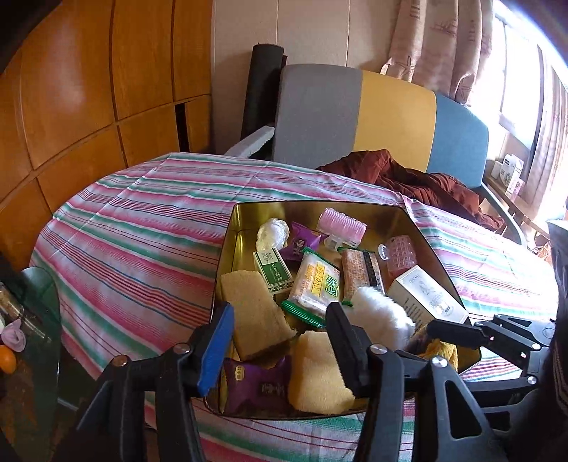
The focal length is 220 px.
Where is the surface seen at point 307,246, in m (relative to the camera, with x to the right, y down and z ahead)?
(0.037, -0.002, 0.279)

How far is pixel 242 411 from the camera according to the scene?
142mm

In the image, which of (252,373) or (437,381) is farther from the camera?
(252,373)

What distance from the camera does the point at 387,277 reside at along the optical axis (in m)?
0.282

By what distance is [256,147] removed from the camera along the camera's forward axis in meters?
0.765

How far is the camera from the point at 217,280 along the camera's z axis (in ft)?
0.677

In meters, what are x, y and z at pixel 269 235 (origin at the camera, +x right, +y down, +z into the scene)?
(-0.013, -0.018, 0.293)

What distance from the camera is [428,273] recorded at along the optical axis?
0.817ft

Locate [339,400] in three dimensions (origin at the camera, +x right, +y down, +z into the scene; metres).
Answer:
(0.046, 0.115, 0.132)

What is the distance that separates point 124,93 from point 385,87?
3.597 feet

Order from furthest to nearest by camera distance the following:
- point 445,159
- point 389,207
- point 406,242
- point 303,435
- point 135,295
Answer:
point 445,159 → point 389,207 → point 406,242 → point 135,295 → point 303,435

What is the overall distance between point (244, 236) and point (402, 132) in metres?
0.907

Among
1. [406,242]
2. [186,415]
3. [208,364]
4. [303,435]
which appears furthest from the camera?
[406,242]

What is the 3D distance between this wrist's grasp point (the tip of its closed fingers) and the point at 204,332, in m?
0.053

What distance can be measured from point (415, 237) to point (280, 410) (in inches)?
11.36

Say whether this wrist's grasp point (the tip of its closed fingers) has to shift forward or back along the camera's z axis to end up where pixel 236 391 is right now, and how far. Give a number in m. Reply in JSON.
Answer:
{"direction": "forward", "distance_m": 0.022}

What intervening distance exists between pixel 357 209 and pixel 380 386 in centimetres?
30.8

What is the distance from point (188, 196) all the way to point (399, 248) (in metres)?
0.408

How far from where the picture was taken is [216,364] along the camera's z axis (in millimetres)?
81

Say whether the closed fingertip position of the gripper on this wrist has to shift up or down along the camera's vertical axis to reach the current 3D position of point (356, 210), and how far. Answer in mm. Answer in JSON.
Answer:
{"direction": "up", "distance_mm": 95}

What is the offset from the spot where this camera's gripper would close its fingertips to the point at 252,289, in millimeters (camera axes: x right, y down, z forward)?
(-24, 3, 68)

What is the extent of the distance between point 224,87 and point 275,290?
4.533 feet

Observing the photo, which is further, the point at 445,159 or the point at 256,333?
the point at 445,159

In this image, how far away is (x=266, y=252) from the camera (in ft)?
0.887

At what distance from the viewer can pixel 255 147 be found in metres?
0.758

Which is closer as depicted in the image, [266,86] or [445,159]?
[445,159]

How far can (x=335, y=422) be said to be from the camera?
15.1cm
